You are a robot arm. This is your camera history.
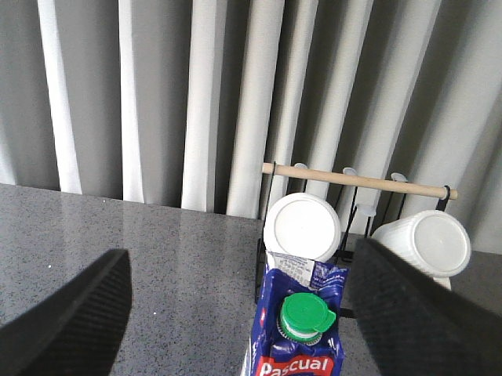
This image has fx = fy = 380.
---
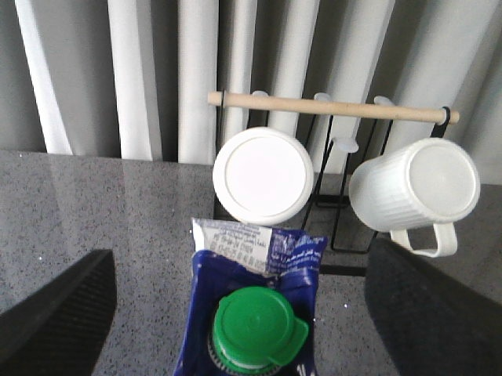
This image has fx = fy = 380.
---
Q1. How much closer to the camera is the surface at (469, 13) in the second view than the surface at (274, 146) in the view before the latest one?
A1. 17.8 centimetres.

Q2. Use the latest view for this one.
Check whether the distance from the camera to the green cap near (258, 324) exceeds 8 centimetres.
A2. Yes.

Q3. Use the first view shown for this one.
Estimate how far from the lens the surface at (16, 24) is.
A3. About 61.4 centimetres.

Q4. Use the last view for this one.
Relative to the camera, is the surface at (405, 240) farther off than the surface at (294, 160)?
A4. Yes.

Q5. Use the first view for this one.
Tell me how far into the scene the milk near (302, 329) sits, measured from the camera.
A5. About 24.3 centimetres.

